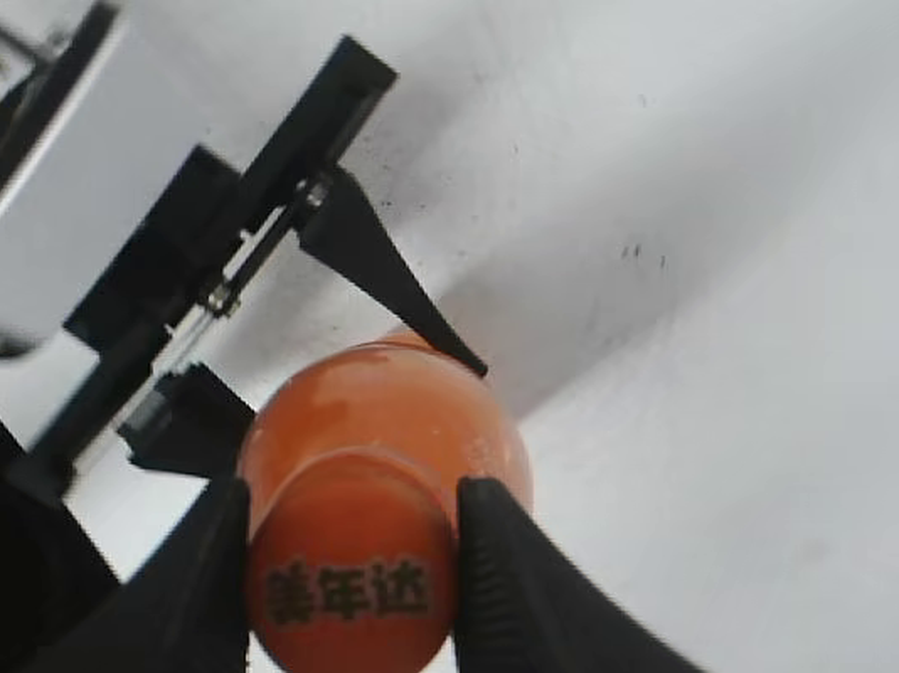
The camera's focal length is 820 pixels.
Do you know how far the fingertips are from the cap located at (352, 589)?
It's 1.2cm.
